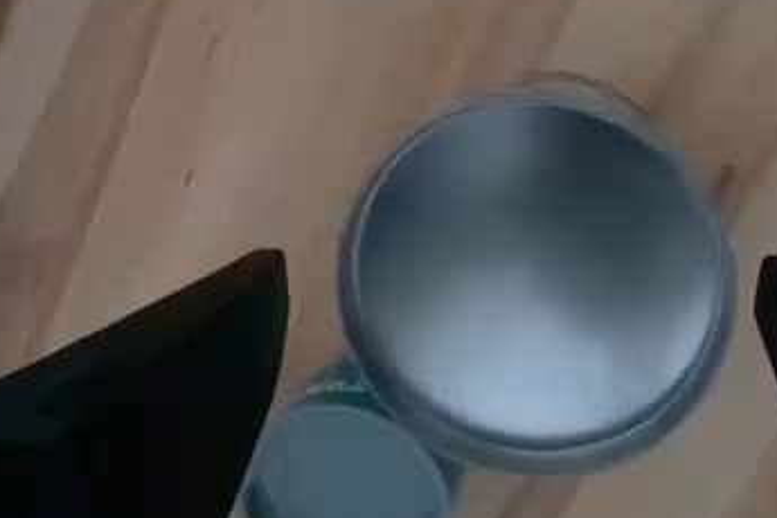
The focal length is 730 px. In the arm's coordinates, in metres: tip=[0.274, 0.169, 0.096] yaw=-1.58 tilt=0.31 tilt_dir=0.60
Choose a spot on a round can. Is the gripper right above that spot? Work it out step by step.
Round can: at (350, 489)
Where the gripper would land: (576, 198)
Offset right in the picture ≈ -0.063 m
Offset up in the picture ≈ -0.084 m
Picture right, in the arm's axes = (cos(yaw), sin(yaw)) = (cos(-1.58), sin(-1.58)) = (-0.009, -1.000)
Picture up, in the arm's axes = (-sin(yaw), cos(yaw)) = (1.000, -0.009)
Move = offset right * picture right + offset up * picture up = -0.063 * (-0.009, -1.000) + (-0.084) * (1.000, -0.009) = (-0.083, 0.064) m
New position = tip + move = (0.274, 0.169) + (-0.083, 0.064) = (0.191, 0.233) m
Length of the move = sqrt((-0.083)^2 + 0.064^2) = 0.105 m
Lined up (within 0.02 m)? 0.105 >= 0.02, so no
